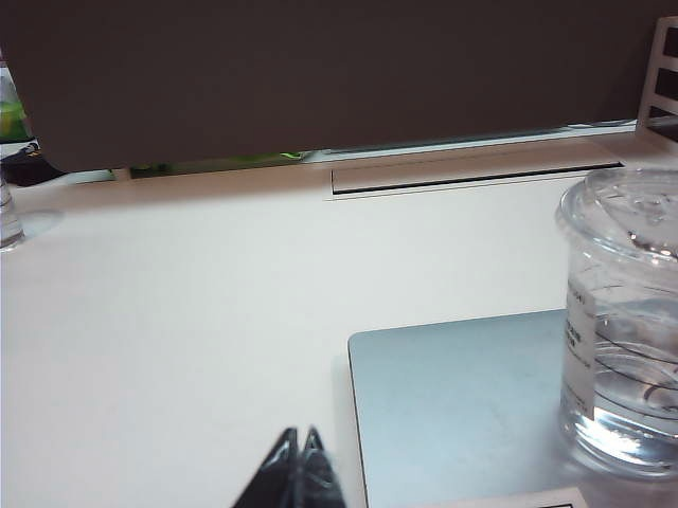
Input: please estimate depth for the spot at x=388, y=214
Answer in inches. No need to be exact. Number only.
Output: 21
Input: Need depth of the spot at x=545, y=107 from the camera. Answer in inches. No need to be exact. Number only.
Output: 27
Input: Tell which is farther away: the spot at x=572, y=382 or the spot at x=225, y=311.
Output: spot at x=225, y=311
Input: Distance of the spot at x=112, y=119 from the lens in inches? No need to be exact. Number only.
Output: 26
